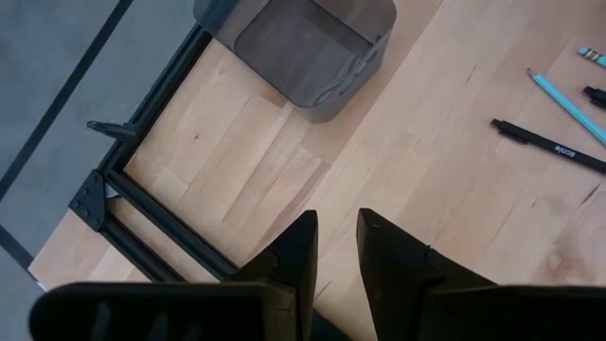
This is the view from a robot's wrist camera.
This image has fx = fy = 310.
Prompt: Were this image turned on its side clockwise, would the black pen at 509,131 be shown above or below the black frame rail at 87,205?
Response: below

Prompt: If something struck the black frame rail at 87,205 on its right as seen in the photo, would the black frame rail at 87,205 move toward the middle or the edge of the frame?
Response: the edge

